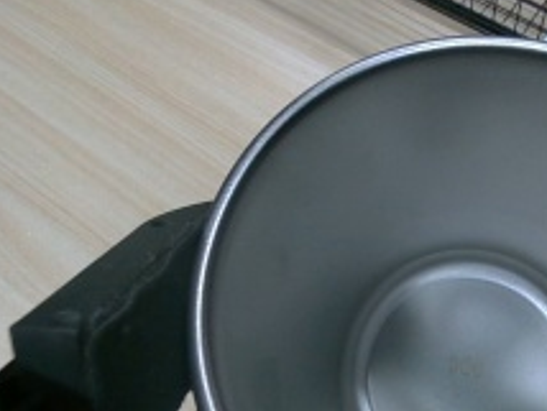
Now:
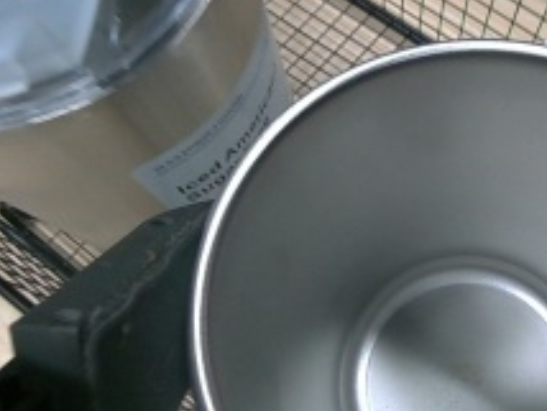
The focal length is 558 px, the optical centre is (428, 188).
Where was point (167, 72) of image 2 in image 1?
out of view
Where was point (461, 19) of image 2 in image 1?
out of view
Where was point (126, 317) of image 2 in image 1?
on the gripper
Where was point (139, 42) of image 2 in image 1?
out of view
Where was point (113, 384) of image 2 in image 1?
on the gripper
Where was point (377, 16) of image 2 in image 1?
out of view
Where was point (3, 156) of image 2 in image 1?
out of view
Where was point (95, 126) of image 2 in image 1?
out of view
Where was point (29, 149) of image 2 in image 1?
out of view
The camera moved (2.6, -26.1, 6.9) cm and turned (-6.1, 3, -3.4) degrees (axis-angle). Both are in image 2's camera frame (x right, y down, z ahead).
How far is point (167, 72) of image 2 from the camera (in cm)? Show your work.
Same point in image 1: out of view, so can't triangulate
Estimated depth ≈ 10.4 cm
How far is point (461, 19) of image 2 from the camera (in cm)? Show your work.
Same point in image 1: out of view, so can't triangulate
Estimated depth ≈ 32.0 cm
